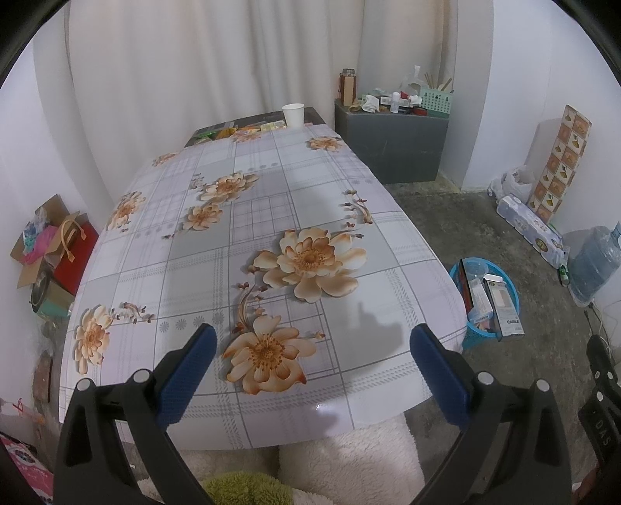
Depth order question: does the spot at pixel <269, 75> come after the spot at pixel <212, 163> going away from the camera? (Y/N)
Y
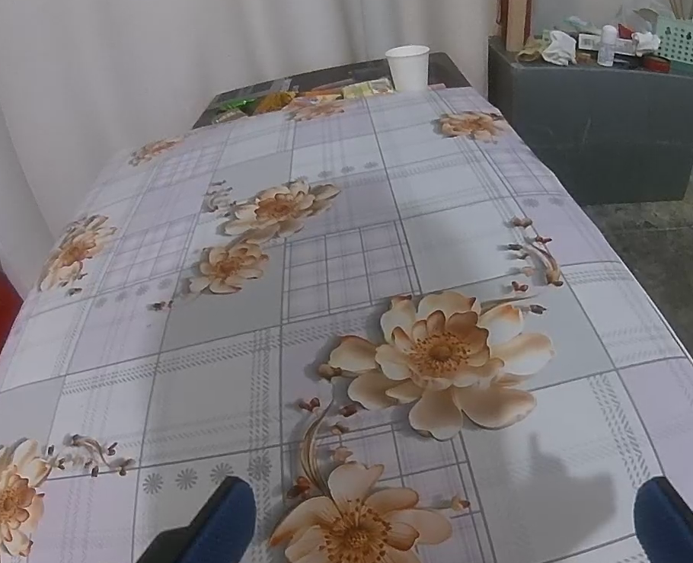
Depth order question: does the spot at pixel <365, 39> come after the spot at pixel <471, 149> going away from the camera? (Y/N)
Y
